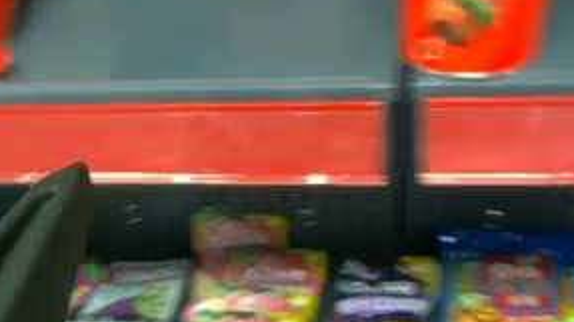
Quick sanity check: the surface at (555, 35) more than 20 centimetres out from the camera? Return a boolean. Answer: True
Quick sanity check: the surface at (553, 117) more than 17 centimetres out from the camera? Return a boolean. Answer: True
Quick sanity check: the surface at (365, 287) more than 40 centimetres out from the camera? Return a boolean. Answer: True
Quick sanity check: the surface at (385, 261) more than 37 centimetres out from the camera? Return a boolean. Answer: True
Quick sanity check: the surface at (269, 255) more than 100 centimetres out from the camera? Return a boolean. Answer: False
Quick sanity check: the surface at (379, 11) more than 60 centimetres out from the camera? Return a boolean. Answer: False
